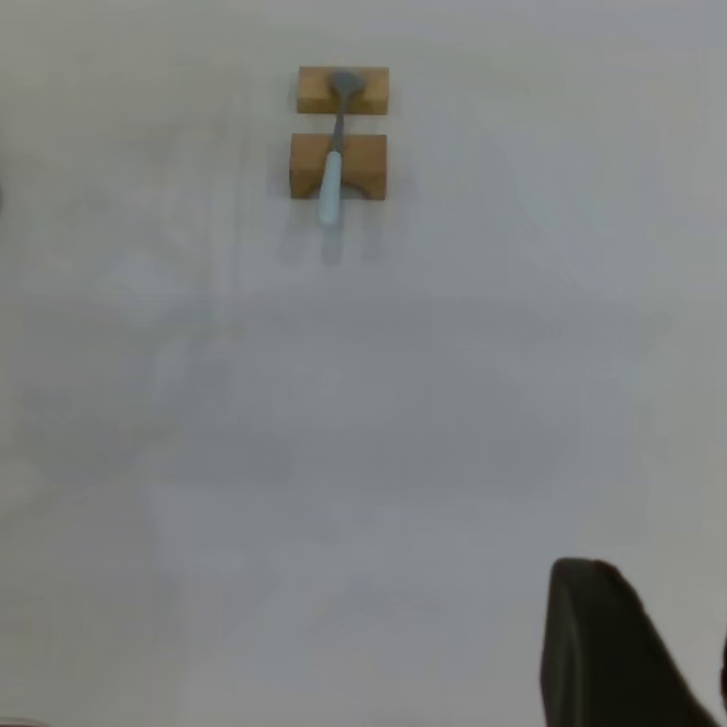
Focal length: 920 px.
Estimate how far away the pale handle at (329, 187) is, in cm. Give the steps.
True size ≈ 4.7 cm
Edges: (328, 226), (331, 152)
Size in pixels = √((331 - 328)² + (226 - 152)²) = 74 px
Depth = focal length × true size / size in pixels = 920 × 4.7 / 74 = 58.4 cm
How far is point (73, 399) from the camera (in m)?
0.523
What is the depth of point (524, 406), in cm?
51.7
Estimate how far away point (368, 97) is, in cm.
62.3
